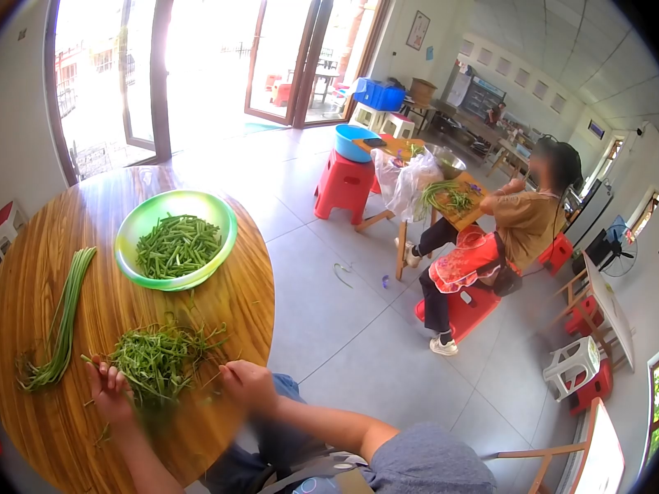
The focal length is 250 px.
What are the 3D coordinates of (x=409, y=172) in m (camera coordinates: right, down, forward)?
(0.393, -0.364, 1.161)

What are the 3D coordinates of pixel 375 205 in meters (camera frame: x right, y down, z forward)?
(0.381, -0.344, 2.039)

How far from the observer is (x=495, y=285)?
0.98m

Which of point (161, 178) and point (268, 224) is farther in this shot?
point (268, 224)

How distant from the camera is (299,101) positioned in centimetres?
256.9

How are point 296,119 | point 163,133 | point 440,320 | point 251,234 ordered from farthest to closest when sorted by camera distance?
point 296,119 → point 163,133 → point 440,320 → point 251,234

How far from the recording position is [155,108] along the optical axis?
1464mm

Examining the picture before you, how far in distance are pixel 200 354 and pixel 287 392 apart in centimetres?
27.6

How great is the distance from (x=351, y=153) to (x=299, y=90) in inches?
62.31

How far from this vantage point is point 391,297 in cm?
151.0

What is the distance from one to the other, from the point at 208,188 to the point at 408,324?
1.98 m

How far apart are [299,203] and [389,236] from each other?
29.83 inches

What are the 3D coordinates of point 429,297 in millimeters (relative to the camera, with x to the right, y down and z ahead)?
(549, 272, 1282)

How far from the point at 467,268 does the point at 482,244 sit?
13.6 centimetres

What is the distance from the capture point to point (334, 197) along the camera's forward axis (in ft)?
5.62

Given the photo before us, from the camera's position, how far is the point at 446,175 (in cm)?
126.8

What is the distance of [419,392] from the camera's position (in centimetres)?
111.7

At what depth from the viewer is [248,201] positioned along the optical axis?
199.5 centimetres

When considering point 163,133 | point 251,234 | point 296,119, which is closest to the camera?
point 251,234

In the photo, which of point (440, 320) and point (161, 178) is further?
point (440, 320)

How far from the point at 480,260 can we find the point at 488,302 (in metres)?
0.32

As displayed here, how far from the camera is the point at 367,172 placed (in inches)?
65.73

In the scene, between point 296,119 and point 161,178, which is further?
point 296,119
